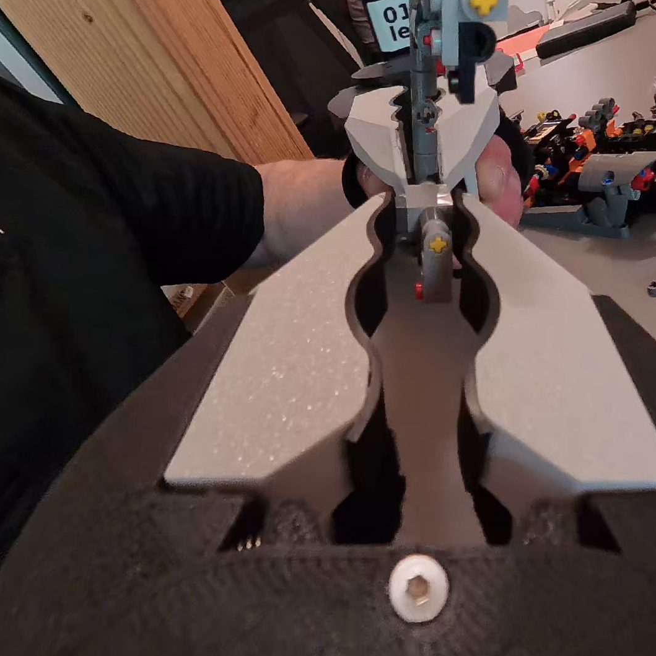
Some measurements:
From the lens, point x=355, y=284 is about 97 mm away.
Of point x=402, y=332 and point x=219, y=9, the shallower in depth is point x=402, y=332.
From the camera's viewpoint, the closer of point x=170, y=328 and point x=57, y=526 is point x=57, y=526.
